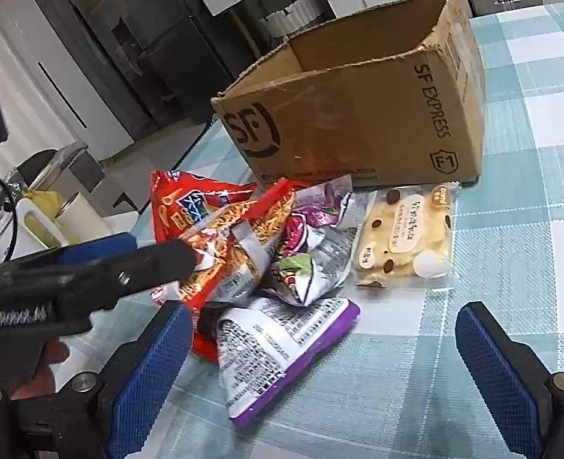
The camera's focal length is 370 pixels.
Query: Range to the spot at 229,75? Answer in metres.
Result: about 2.269 metres
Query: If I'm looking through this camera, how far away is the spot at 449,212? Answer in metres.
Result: about 0.229 metres
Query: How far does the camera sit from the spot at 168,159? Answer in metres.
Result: about 2.451 metres
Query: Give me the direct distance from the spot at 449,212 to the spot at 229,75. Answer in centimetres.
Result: about 231.7 centimetres
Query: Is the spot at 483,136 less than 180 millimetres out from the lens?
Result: no
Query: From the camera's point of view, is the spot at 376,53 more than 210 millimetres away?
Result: yes
